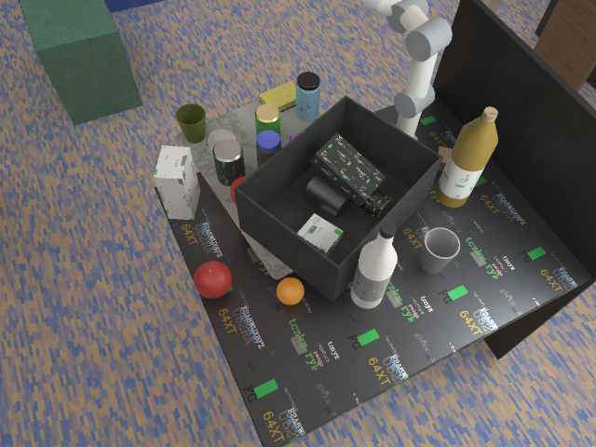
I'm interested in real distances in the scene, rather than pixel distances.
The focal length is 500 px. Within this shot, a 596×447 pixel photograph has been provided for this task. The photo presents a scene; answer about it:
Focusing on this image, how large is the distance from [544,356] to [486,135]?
1.09 meters

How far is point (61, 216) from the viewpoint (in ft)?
6.73

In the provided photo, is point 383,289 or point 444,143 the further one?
point 444,143

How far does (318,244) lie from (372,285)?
205 mm

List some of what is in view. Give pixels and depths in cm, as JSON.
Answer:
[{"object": "can", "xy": [228, 161], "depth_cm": 122.6}, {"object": "sponge", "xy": [280, 96], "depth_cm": 145.8}, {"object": "cup", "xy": [191, 117], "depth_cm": 138.9}, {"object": "box", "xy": [177, 182], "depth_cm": 112.7}]

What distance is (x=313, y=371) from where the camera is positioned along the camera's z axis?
3.499 feet

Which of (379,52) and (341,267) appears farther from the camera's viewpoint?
(379,52)

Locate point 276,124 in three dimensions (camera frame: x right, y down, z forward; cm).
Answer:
(-5.6, -25.9, 130.0)

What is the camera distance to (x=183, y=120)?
1380mm

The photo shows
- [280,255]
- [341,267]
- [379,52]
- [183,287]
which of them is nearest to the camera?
[341,267]

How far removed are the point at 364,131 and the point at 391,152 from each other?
0.300 ft

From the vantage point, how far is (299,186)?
4.327ft

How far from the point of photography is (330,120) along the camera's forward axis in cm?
127.1

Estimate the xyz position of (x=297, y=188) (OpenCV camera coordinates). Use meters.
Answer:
(0.000, -0.092, 1.316)

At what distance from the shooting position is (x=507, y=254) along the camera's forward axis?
1.23 meters

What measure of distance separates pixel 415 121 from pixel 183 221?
2.123ft

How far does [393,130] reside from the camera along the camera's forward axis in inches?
48.10

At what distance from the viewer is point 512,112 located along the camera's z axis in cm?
124.5
